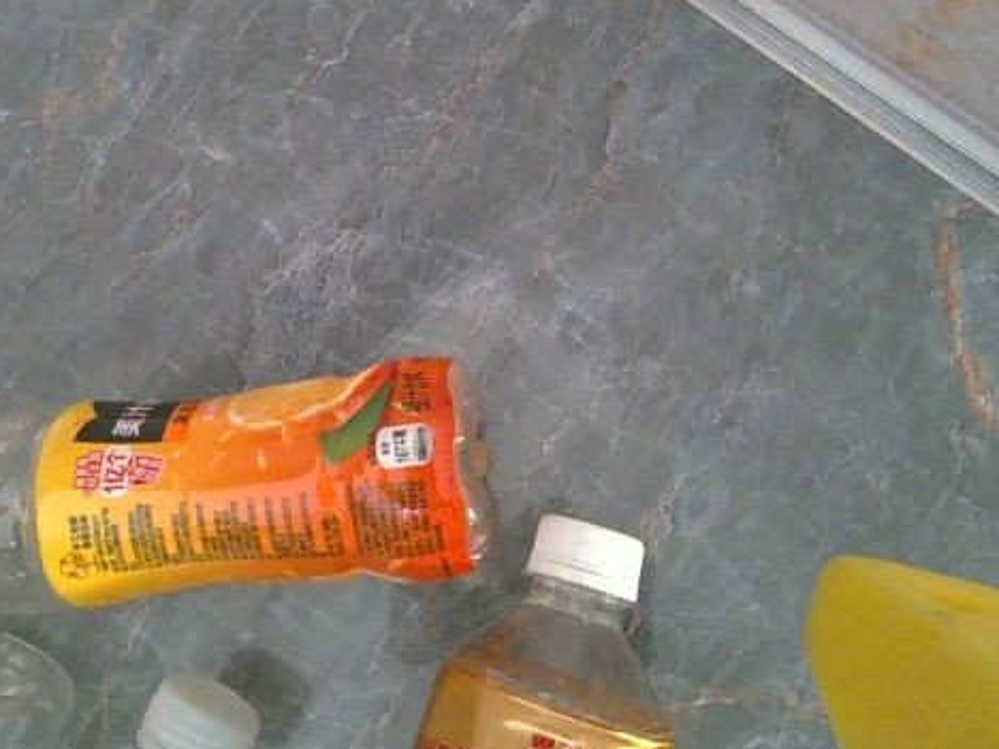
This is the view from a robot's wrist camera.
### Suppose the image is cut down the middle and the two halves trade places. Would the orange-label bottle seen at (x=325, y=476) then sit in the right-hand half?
yes

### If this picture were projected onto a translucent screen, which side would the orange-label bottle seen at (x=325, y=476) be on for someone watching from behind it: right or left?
right

